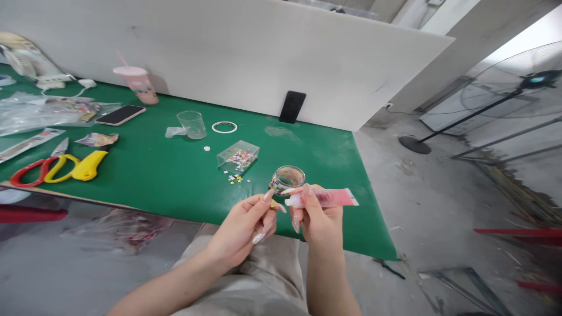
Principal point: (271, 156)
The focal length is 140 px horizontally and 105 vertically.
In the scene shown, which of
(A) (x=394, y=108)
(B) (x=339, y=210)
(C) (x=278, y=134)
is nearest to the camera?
(B) (x=339, y=210)

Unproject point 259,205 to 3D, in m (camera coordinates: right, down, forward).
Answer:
(-0.015, 0.080, 0.172)

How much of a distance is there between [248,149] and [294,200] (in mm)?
304

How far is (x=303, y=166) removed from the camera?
0.457m

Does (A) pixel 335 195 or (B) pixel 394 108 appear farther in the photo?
(B) pixel 394 108

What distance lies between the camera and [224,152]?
1.444 ft

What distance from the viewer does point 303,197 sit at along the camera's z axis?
167mm

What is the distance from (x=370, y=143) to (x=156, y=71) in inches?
88.15

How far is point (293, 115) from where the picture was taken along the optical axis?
61.7 centimetres

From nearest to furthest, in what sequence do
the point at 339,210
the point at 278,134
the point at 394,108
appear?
1. the point at 339,210
2. the point at 278,134
3. the point at 394,108

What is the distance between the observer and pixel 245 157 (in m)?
0.436

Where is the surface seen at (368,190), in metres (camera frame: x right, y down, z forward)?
(0.301, 0.139, 0.431)

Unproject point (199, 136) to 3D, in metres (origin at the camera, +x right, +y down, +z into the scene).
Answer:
(-0.247, -0.093, 0.479)

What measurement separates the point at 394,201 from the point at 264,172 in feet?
5.205

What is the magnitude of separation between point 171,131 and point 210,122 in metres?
0.147

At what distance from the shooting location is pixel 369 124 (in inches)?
74.80

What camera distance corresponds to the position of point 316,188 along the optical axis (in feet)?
0.600

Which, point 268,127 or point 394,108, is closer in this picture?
point 268,127

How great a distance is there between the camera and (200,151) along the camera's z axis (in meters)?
0.438

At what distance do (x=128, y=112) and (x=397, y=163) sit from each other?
2.438 meters

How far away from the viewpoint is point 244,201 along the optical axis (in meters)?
0.199

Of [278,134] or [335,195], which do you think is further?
[278,134]

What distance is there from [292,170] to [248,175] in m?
0.131
